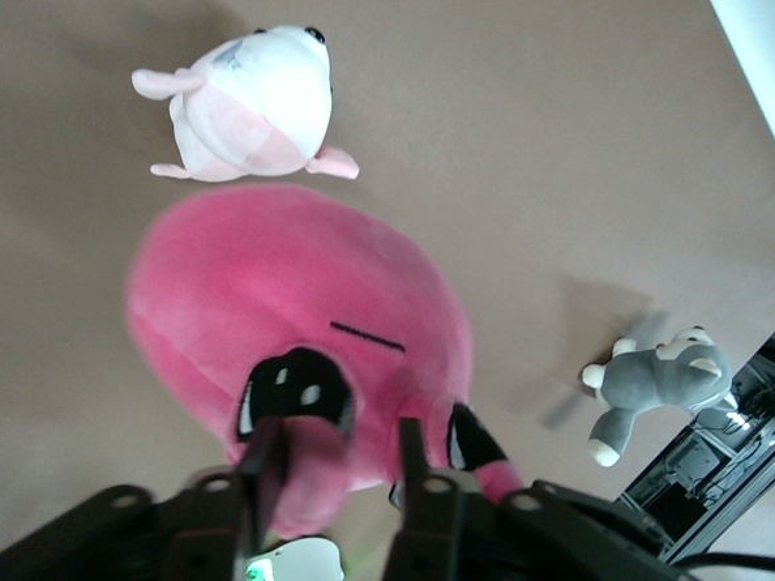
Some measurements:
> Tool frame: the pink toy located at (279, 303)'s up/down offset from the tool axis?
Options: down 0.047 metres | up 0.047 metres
up 0.047 metres
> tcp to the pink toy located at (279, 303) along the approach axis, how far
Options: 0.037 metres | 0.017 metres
0.037 metres
